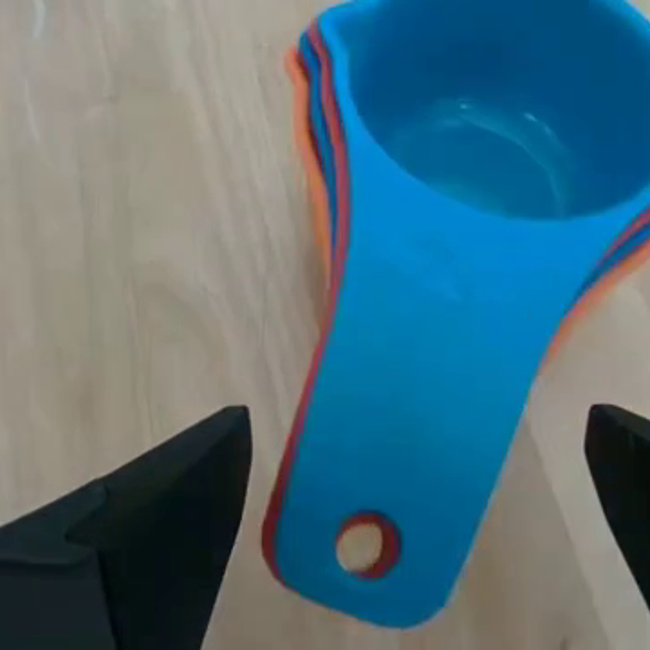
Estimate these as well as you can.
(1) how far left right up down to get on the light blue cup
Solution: Right: 2.4 cm and up: 5.7 cm.
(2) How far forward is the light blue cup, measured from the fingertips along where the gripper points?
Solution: ~4.3 cm.
